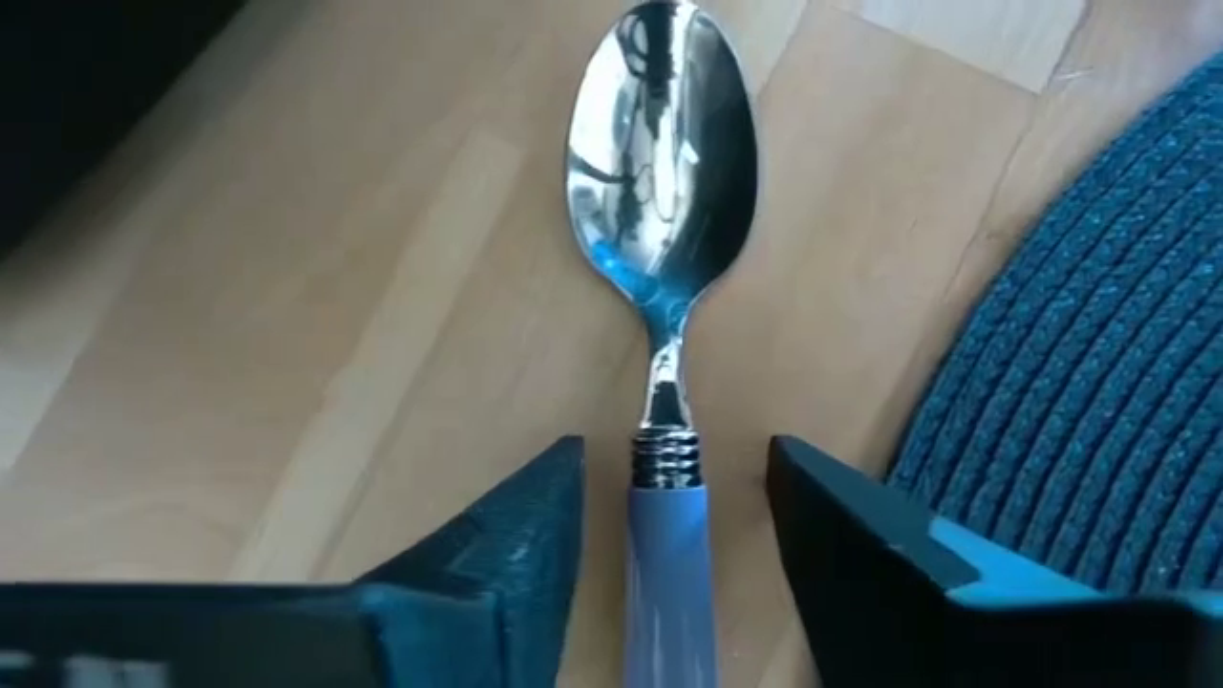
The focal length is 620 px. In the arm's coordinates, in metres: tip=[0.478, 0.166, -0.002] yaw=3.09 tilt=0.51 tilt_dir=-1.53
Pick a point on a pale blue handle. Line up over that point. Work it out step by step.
Pale blue handle: pixel (669, 576)
Going straight down, the gripper lands at: (674, 458)
Offset right in the image ≈ -0.002 m
Offset up in the image ≈ -0.019 m
Image right, in the arm's axes = (cos(yaw), sin(yaw)) = (cos(3.09), sin(3.09)) = (-0.999, 0.052)
Image up, in the arm's axes = (-sin(yaw), cos(yaw)) = (-0.052, -0.999)
Move = offset right × image right + offset up × image up = -0.002 × (-0.999, 0.052) + (-0.019) × (-0.052, -0.999) = (0.003, 0.019) m
New position = tip + move = (0.478, 0.166) + (0.003, 0.019) = (0.481, 0.185) m
Distance to move = √(0.003² + 0.019²) = 0.019 m
Lined up before the move (within 0.02 m)? 0.019 < 0.02, so yes
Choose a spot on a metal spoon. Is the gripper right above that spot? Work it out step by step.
Metal spoon: pixel (660, 174)
Going straight down, the gripper lands at: (674, 458)
Offset right in the image ≈ -0.003 m
Offset up in the image ≈ 0.049 m
Image right, in the arm's axes = (cos(yaw), sin(yaw)) = (cos(3.09), sin(3.09)) = (-0.999, 0.052)
Image up, in the arm's axes = (-sin(yaw), cos(yaw)) = (-0.052, -0.999)
Move = offset right × image right + offset up × image up = -0.003 × (-0.999, 0.052) + 0.049 × (-0.052, -0.999) = (0.000, -0.049) m
New position = tip + move = (0.478, 0.166) + (0.000, -0.049) = (0.478, 0.117) m
Distance to move = √(0.000² + (-0.049)²) = 0.049 m
Lined up (within 0.02 m)? 0.049 ≥ 0.02, so no
